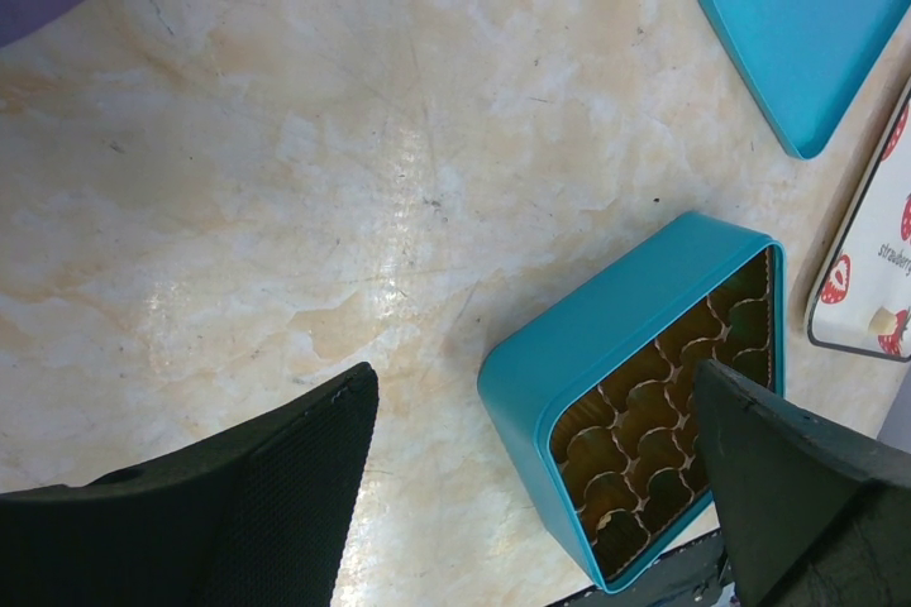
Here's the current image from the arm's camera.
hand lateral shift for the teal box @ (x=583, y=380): right: 2.2 centimetres
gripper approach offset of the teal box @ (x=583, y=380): 5.5 centimetres
